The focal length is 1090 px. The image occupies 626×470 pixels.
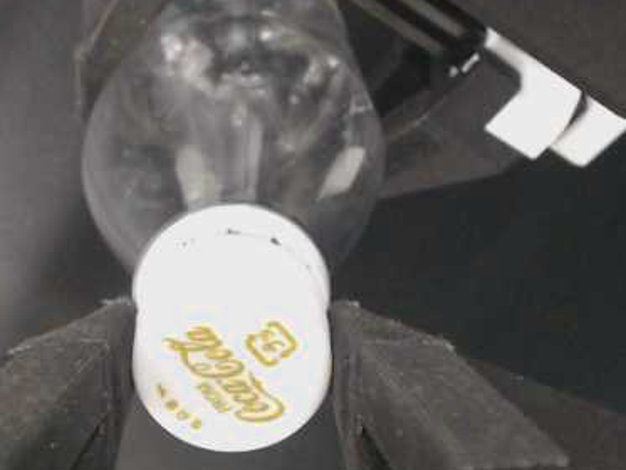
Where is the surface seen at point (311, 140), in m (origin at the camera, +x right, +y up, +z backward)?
(0.000, 0.018, -0.215)

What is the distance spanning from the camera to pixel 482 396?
0.355 ft

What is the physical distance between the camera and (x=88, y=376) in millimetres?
123

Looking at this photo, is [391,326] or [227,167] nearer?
[391,326]

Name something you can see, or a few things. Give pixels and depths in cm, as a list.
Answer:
- cap (234, 341): 16.0 cm

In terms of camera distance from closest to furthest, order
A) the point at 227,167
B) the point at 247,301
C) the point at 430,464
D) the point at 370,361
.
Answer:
the point at 430,464, the point at 370,361, the point at 247,301, the point at 227,167

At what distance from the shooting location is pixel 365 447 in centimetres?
13.6

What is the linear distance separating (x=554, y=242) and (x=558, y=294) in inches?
0.79

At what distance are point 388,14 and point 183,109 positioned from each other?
0.191 feet

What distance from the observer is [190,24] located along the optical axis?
224 millimetres

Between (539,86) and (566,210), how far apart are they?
13.3 cm

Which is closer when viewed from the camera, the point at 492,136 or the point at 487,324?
the point at 492,136

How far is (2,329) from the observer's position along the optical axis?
36.7cm

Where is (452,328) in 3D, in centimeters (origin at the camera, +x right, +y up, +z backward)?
(4.9, -3.3, -38.8)

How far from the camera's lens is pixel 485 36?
0.25 metres

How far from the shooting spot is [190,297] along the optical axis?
0.16m

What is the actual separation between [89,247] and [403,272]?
0.351 feet

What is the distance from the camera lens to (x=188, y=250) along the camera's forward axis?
16.2cm
